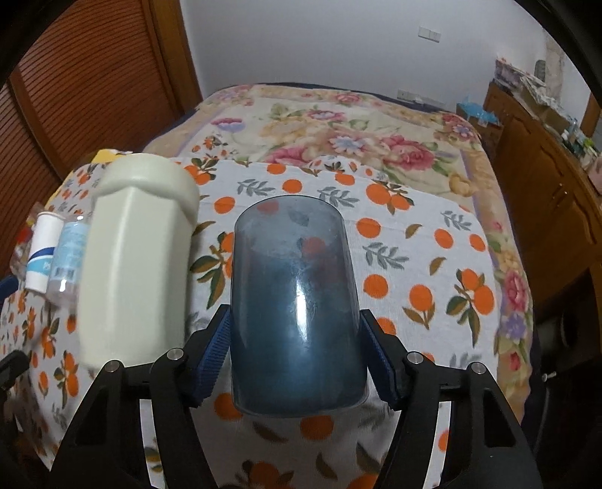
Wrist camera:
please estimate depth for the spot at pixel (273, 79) ~1.627 metres
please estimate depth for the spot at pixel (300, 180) ~0.220 metres
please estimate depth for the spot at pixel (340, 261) ~0.105 metres
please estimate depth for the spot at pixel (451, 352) ~0.128 metres
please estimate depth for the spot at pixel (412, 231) ~0.184 metres
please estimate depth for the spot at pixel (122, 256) ~0.097 metres
